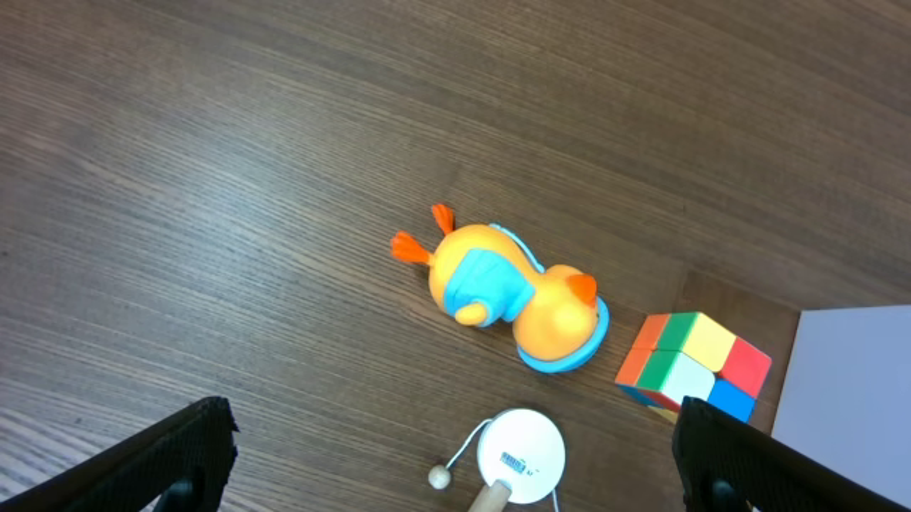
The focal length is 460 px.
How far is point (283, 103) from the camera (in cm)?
28.2
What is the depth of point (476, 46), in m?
0.309
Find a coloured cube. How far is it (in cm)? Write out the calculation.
Position in the image: (745, 370)
Edge pixels: (728, 358), (765, 377)
Size in the image = sqrt((765 - 728)^2 + (377 - 358)^2) = 42 px
True size: about 2.3 cm
Distance from the camera = focal length * true size / size in the image = 460 * 2.3 / 42 = 25.2 cm
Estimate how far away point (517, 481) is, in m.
0.252
